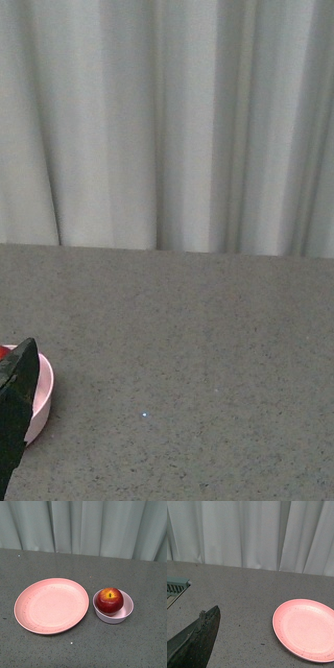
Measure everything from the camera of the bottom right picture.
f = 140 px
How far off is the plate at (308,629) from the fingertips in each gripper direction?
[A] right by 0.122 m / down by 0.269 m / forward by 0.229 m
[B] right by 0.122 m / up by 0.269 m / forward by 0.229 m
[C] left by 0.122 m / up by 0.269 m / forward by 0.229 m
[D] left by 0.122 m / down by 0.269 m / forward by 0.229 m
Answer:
[A] right by 0.122 m / down by 0.269 m / forward by 0.229 m
